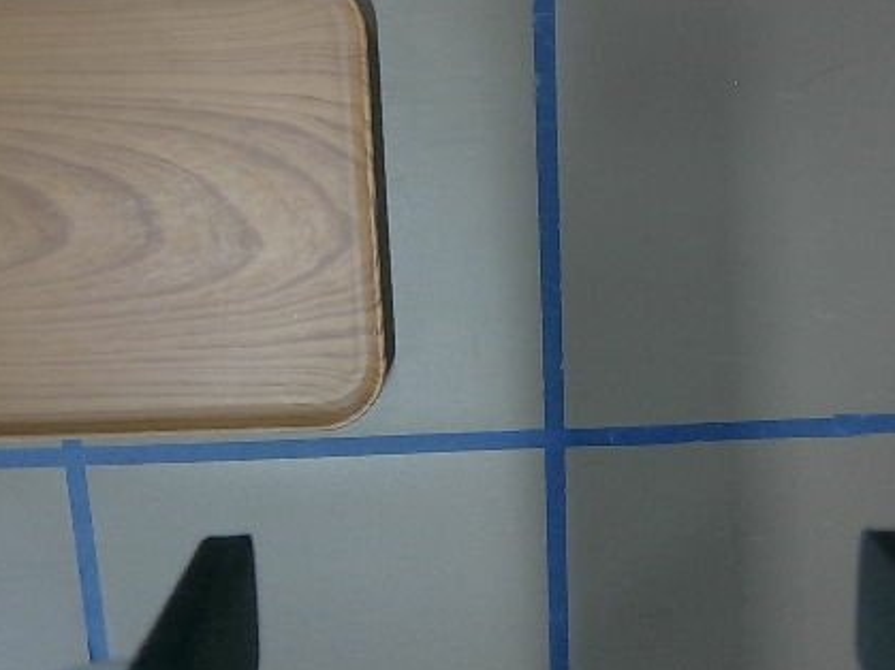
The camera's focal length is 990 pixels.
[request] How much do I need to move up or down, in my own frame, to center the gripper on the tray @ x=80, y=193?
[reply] up 2.6 cm
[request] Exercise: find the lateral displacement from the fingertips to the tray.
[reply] left 20.2 cm
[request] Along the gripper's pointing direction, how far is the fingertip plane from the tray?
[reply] 31.5 cm
